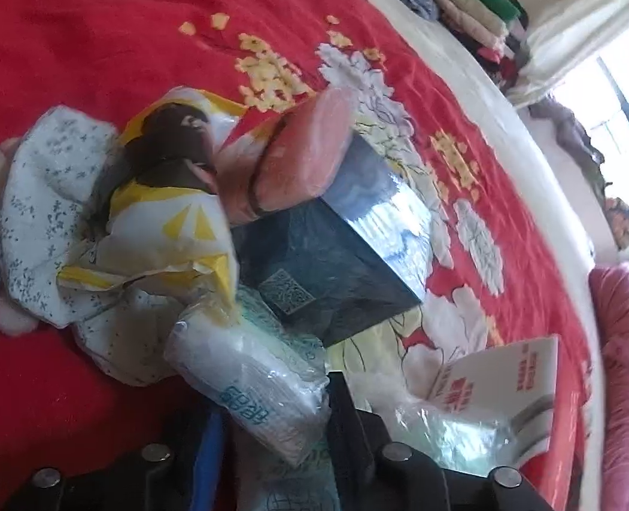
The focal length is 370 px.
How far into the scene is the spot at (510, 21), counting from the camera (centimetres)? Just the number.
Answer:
136.1
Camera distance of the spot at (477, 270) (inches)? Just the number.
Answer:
12.8
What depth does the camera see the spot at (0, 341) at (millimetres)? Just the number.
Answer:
82
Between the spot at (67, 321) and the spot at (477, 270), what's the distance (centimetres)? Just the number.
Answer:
32.7
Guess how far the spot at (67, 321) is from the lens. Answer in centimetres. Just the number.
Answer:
9.0
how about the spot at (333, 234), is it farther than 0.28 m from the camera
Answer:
no
